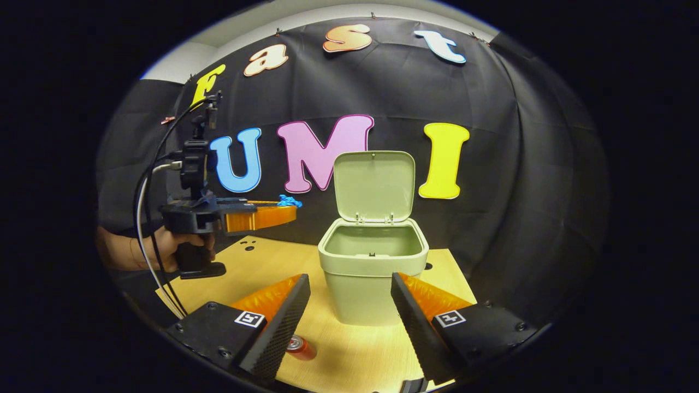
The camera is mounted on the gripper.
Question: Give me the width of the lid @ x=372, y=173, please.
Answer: 0.191 m

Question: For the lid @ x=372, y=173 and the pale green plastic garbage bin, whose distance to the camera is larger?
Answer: the pale green plastic garbage bin

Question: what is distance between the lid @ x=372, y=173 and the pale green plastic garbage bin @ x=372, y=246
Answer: 0.243 m

